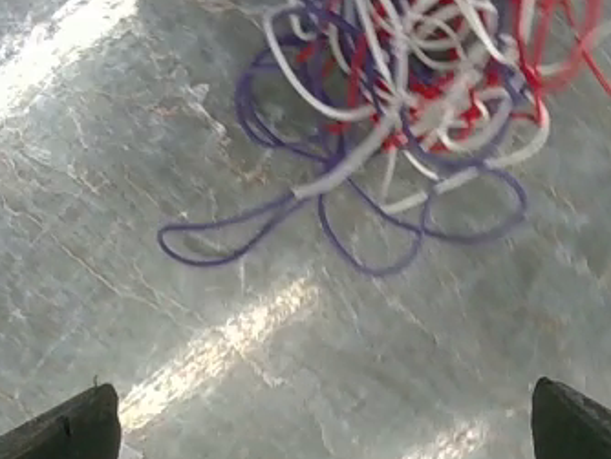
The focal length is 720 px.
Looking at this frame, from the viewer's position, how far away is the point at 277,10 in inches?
9.38

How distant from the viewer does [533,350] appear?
0.29 metres

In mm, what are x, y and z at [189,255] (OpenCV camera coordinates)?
(-41, 10, 256)

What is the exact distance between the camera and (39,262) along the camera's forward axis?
24.9 centimetres

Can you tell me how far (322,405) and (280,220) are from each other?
77 millimetres

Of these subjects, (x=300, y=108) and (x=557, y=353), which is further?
(x=557, y=353)

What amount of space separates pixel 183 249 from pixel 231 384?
0.06 m

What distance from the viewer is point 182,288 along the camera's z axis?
0.26 meters

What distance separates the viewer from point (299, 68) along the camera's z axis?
9.59 inches

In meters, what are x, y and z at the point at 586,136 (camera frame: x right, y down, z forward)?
(0.103, -0.034, 0.264)

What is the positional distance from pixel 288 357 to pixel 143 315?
56 millimetres

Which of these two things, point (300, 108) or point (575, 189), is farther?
point (575, 189)

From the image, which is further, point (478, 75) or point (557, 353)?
point (557, 353)

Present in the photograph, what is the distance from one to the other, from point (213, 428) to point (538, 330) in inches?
5.36

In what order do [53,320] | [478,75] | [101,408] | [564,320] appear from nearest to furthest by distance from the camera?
[101,408]
[478,75]
[53,320]
[564,320]

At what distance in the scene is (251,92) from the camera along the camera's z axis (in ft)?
0.80

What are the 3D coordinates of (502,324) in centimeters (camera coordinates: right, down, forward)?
(7.8, 3.8, 28.1)

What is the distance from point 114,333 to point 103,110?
0.257ft

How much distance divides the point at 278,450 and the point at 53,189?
0.13 meters

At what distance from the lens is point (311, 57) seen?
0.792 feet

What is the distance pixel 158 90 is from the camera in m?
0.24

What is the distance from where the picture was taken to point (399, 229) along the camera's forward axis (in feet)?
0.87

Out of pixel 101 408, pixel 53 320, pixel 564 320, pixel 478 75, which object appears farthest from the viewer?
pixel 564 320
